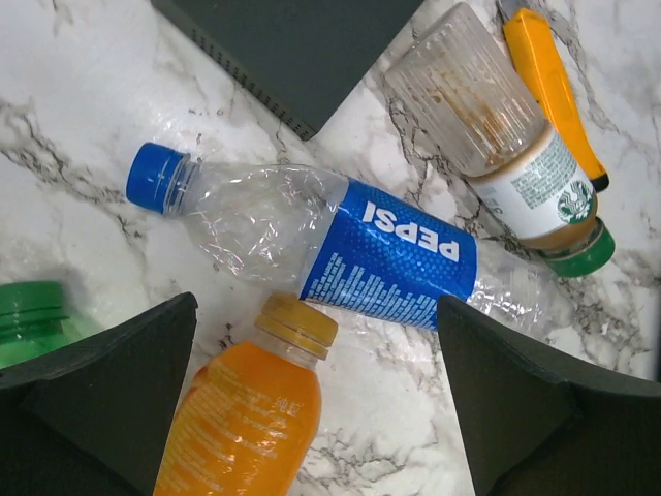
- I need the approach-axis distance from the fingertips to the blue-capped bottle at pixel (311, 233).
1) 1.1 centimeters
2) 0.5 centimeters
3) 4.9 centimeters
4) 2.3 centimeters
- 3) 4.9 centimeters
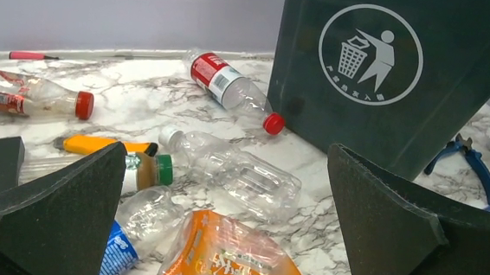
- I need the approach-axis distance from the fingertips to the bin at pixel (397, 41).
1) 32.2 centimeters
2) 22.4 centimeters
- 2) 22.4 centimeters
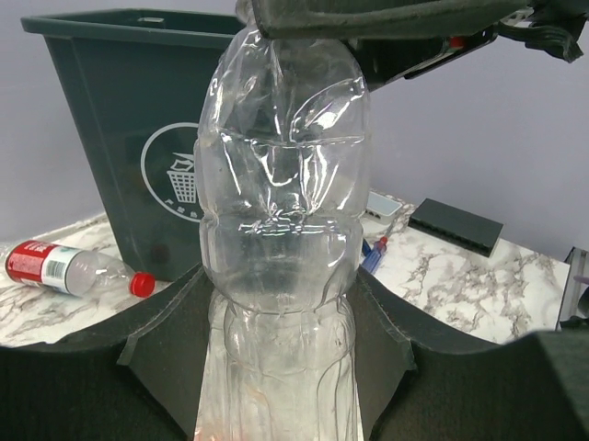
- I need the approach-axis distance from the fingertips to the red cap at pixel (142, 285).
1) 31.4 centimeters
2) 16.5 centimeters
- 2) 16.5 centimeters
